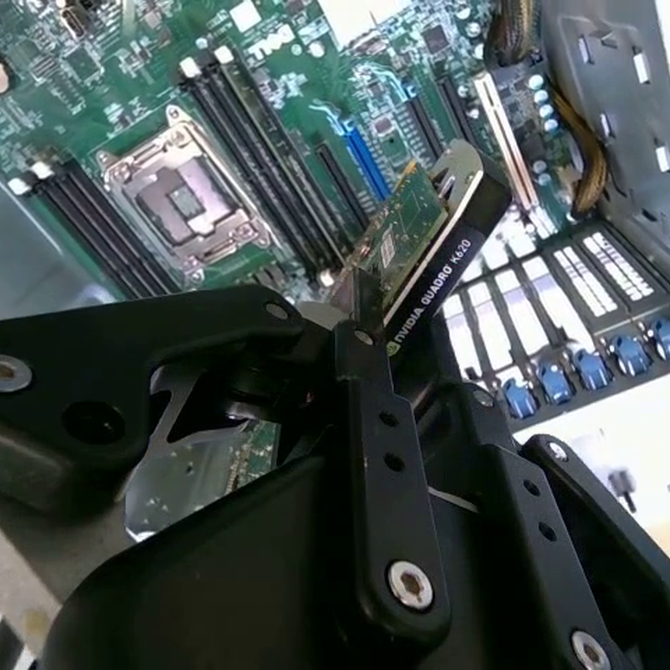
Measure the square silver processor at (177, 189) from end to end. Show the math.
Actual span ≈ 8.5 cm
Edges: (146, 142), (223, 257)
Span in pixels = √((223 − 146)² + (257 − 142)²) = 138 px
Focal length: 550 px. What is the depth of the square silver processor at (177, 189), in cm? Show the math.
Distance = focal length × actual span ÷ span in pixels = 550 × 8.5 ÷ 138 = 33.9 cm
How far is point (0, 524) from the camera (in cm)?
6.4
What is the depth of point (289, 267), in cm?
38.3
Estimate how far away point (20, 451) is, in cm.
6.4
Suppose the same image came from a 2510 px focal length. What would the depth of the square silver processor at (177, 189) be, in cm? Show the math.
Distance = focal length × actual span ÷ span in pixels = 2510 × 8.5 ÷ 138 = 154.6 cm
